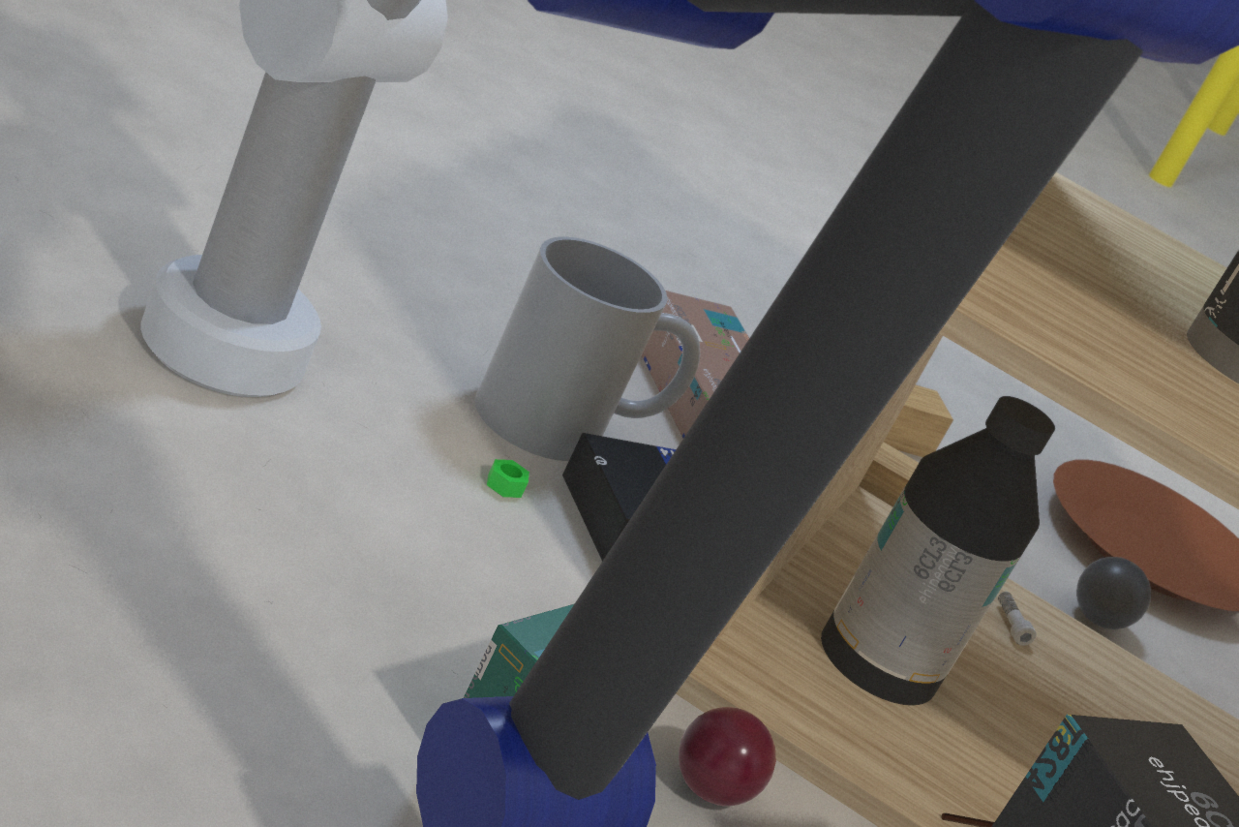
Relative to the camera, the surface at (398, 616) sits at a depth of 86.5 centimeters.
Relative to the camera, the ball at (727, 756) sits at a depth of 81.8 centimeters.
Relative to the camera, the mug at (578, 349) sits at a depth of 100.6 centimeters.
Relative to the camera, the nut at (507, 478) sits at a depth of 98.4 centimeters.
